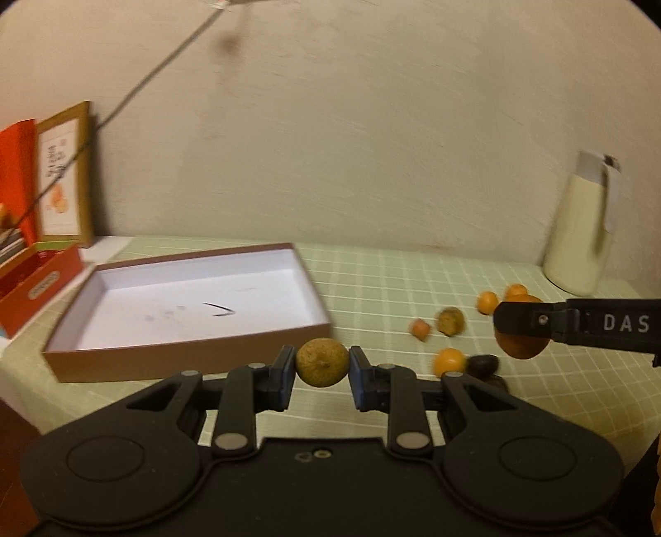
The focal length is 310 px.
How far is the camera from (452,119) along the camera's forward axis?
0.45 m

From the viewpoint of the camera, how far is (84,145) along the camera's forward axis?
467 mm

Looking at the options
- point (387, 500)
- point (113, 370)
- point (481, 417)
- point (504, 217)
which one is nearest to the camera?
point (387, 500)

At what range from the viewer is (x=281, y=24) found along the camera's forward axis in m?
0.39

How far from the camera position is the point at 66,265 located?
402mm

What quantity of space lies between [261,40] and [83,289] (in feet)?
1.62

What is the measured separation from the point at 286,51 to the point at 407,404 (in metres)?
0.55

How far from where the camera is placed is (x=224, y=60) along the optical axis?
429mm

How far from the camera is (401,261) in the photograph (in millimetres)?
514

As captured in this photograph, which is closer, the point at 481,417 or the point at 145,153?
the point at 481,417

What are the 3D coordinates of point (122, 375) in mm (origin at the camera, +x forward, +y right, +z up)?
(250, -202, -96)

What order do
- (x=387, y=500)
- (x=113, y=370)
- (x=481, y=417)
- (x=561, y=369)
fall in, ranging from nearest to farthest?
(x=387, y=500), (x=481, y=417), (x=113, y=370), (x=561, y=369)

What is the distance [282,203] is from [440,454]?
0.54 meters

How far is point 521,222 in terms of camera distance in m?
0.51

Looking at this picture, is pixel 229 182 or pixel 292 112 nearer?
pixel 292 112

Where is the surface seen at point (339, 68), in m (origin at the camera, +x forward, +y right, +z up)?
(0.429, 0.024, 0.353)

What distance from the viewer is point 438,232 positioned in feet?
1.80

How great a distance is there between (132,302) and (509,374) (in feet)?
1.60

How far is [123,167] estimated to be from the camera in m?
0.54

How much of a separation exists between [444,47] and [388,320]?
0.46 metres

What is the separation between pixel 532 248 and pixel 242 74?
2.148ft

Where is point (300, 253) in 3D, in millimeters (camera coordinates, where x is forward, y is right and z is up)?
(525, -41, 45)

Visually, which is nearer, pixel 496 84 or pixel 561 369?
pixel 561 369
